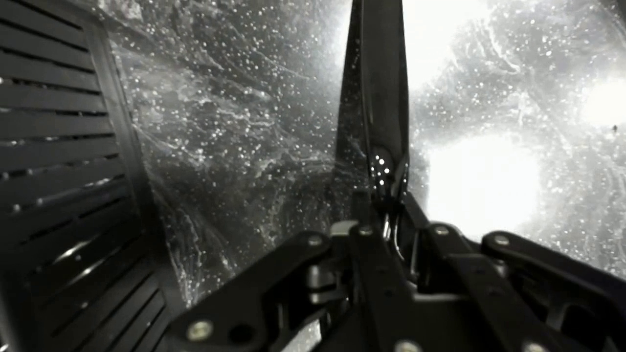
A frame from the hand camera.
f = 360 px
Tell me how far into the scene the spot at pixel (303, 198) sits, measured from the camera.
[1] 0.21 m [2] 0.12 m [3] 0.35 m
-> 1
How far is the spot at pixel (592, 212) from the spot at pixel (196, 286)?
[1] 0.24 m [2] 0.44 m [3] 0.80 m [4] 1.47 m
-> 1
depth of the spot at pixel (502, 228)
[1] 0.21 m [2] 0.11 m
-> 1
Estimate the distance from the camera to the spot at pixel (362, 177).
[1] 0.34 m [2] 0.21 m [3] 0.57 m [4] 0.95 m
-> 2
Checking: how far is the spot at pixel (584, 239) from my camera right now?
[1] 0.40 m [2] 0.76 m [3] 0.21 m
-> 3
